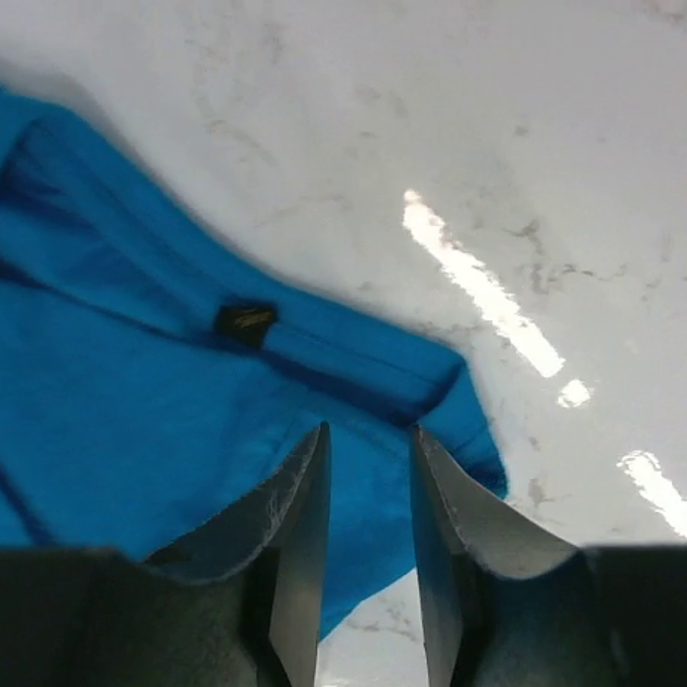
The camera sees the blue cloth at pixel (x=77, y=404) at a depth of 19.6 cm.
I need to move sideways to line up with the blue cloth, and the move is 9.8 cm to the left.
